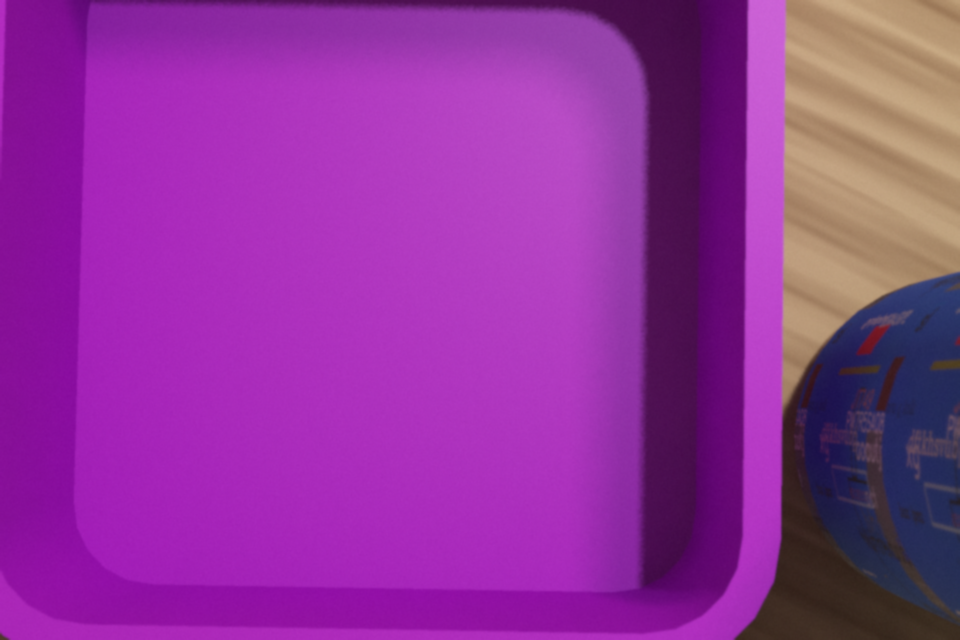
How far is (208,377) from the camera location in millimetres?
342

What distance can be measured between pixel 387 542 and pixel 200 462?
0.04 metres

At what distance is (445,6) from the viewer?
34.6 centimetres

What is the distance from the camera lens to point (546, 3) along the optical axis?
346 mm

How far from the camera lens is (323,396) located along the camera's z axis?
13.46 inches

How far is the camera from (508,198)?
344mm

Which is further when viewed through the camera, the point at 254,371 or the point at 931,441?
the point at 254,371

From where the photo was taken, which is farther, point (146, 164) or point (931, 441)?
point (146, 164)

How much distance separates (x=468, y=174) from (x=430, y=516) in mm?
71

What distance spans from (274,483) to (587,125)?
9.8cm

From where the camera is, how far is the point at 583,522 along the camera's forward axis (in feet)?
1.12

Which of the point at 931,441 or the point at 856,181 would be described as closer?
the point at 931,441

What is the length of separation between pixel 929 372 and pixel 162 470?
0.16 meters

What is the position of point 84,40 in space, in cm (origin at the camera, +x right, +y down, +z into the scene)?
(-8.2, -5.8, 34.3)

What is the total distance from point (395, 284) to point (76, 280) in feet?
0.21

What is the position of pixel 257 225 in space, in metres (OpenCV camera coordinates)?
(-0.046, -0.020, 0.343)

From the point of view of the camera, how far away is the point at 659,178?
0.34 metres

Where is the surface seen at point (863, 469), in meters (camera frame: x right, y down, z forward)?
(0.065, 0.025, 0.280)

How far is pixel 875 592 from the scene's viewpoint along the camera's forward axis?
0.34 meters

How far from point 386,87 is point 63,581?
0.389 feet

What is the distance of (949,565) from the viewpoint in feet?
0.79
